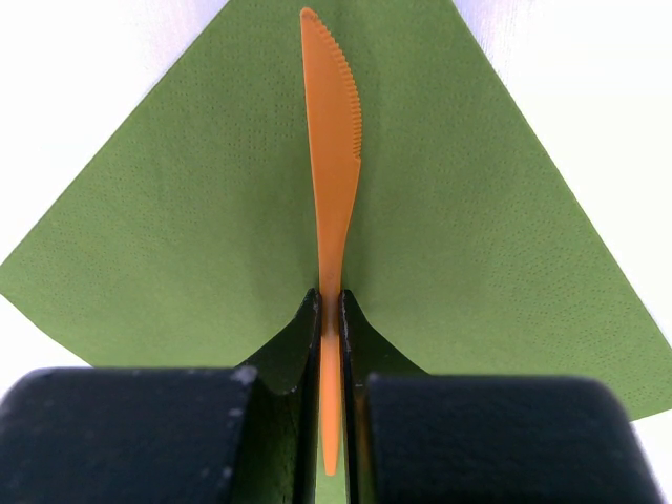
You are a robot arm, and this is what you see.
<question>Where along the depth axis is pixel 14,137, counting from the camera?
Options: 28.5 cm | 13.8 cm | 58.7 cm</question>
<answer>13.8 cm</answer>
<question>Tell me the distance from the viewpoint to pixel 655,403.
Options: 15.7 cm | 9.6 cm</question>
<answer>15.7 cm</answer>
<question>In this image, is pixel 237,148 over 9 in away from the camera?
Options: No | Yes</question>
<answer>No</answer>
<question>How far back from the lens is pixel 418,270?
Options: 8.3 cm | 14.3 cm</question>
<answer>14.3 cm</answer>
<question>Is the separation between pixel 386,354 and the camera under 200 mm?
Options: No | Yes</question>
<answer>Yes</answer>
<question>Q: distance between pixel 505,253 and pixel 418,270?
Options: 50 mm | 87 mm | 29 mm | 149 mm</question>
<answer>29 mm</answer>
